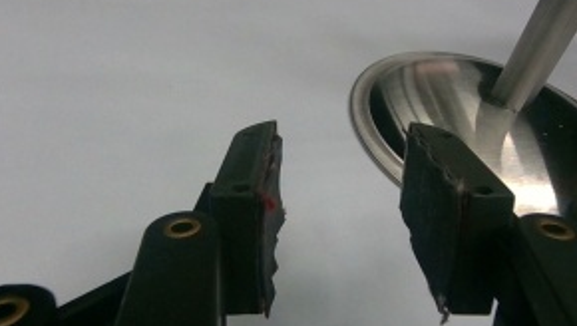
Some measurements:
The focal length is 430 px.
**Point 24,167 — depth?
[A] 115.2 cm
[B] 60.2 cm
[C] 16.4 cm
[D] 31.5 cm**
C

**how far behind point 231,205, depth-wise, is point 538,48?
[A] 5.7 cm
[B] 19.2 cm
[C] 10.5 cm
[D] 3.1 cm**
C

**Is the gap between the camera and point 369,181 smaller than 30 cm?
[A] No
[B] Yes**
B

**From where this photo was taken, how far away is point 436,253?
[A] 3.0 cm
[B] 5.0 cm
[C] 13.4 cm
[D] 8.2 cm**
D

